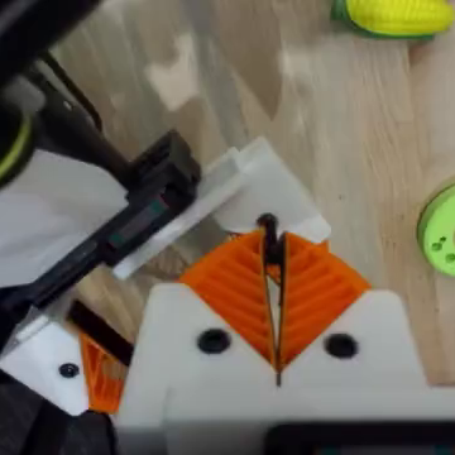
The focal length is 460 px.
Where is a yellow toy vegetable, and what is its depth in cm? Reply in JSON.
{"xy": [407, 20], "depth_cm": 32.2}
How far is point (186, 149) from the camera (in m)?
0.227
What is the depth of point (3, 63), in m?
0.068
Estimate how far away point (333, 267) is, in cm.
17.3
